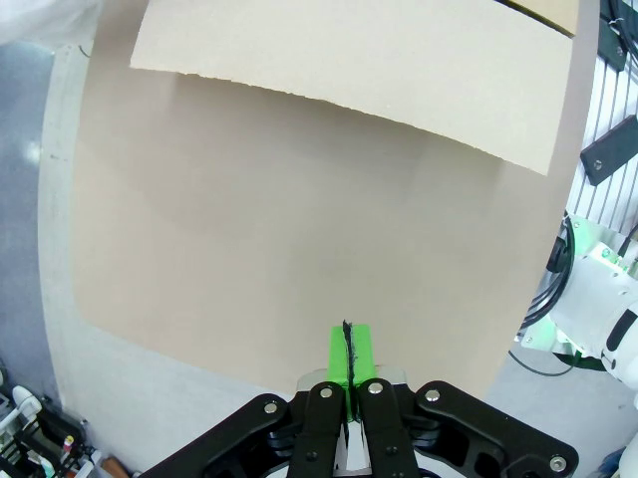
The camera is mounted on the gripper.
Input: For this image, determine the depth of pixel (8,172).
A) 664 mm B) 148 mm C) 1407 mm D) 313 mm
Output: C
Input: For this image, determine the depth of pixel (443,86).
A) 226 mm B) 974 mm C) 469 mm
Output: A
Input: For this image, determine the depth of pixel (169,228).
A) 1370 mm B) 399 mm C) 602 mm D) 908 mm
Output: B
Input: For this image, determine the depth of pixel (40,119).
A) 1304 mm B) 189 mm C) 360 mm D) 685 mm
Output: A
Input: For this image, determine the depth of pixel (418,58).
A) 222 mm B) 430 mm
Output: A
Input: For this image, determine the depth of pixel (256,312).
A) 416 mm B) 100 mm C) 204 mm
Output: A
